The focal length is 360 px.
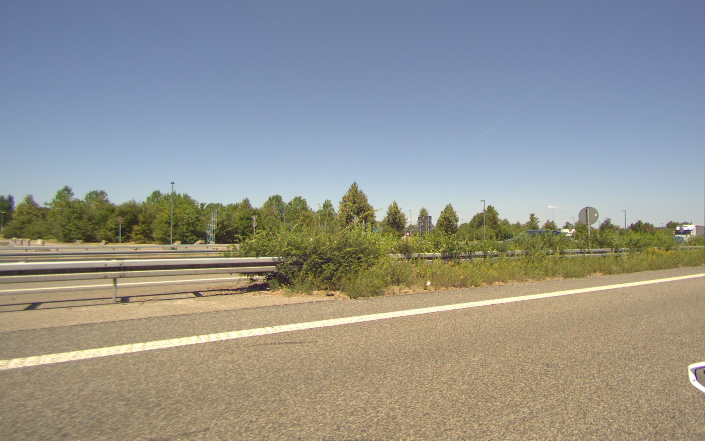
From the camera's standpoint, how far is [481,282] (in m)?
9.36

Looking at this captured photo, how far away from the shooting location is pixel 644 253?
15329 millimetres

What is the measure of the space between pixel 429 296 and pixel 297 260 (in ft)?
9.87

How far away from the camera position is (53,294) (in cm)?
712

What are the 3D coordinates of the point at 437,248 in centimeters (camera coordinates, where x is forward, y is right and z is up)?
(1044, 238, -70)

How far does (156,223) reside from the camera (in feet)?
135

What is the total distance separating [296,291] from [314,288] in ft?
1.27

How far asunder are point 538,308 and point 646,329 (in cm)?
160

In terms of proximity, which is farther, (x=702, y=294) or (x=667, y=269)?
(x=667, y=269)

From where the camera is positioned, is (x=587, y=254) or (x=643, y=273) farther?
(x=587, y=254)

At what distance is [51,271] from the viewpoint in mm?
6024

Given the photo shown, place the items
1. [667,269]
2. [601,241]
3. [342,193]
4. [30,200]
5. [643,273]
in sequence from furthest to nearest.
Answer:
[30,200] → [342,193] → [601,241] → [667,269] → [643,273]

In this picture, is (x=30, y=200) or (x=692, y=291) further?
(x=30, y=200)

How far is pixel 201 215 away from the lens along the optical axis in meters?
43.3

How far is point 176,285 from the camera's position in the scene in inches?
330

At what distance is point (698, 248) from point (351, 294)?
20625 mm

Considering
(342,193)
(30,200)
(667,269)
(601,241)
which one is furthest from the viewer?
(30,200)

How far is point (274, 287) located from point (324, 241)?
1500mm

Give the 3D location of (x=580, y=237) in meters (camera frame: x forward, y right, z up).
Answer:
(14.67, 9.15, -0.54)

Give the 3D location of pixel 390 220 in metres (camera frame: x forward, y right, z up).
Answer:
(59.27, 5.84, 0.40)

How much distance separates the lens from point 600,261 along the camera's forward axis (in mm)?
12809

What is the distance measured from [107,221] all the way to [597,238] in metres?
45.6

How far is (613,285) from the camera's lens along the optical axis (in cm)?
924
